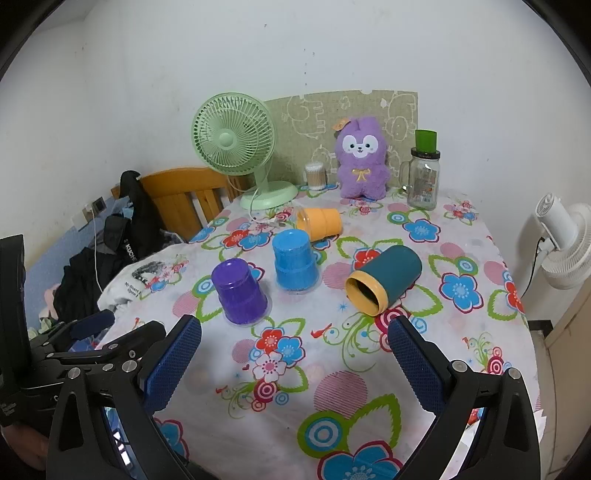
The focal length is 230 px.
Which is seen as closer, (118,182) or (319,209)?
(319,209)

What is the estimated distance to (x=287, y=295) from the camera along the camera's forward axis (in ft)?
1.143

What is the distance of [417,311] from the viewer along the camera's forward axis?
0.905 feet

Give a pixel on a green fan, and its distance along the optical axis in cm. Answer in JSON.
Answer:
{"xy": [236, 142], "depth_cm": 46.7}

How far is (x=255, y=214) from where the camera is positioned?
596 millimetres

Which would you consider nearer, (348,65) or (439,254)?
(439,254)

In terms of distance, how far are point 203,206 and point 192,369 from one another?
0.748 meters

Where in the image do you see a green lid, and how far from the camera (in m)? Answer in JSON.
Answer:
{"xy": [425, 141], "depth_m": 0.394}

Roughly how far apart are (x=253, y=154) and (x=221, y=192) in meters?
0.383

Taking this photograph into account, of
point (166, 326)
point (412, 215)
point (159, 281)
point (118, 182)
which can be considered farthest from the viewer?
point (118, 182)

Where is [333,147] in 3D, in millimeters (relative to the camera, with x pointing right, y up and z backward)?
(117, 310, -609)

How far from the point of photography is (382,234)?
43.3cm

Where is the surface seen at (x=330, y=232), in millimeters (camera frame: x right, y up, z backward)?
(70, 40, -429)

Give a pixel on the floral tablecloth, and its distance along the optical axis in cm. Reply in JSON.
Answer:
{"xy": [325, 369], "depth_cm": 24.1}

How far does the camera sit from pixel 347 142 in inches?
20.63

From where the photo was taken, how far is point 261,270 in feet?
1.335

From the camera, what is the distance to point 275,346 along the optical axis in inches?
10.94

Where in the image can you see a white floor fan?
(563, 245)

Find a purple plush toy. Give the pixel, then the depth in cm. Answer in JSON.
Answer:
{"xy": [362, 162], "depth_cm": 51.4}

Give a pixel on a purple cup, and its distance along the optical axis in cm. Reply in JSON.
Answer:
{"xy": [242, 292], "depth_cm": 28.5}

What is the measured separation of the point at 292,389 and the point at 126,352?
0.608 feet

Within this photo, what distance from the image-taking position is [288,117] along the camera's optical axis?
1.940 ft

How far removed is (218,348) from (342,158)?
1.694 feet
